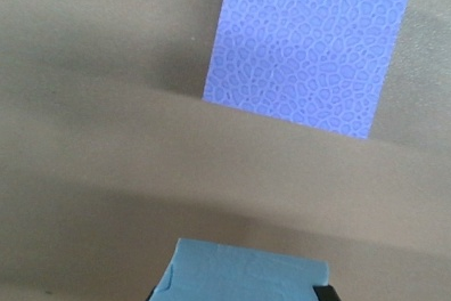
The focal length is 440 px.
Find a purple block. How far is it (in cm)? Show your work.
Pixel: (312, 14)
Edge pixels: (222, 9), (392, 51)
Apparent size = sqrt((392 - 222)^2 + (51 - 9)^2) = 175 px
Actual size ≈ 5.7 cm
Depth = focal length * actual size / apparent size = 440 * 5.7 / 175 = 14.3 cm
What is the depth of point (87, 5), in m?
0.194
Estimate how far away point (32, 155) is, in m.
0.207
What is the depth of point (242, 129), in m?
0.208
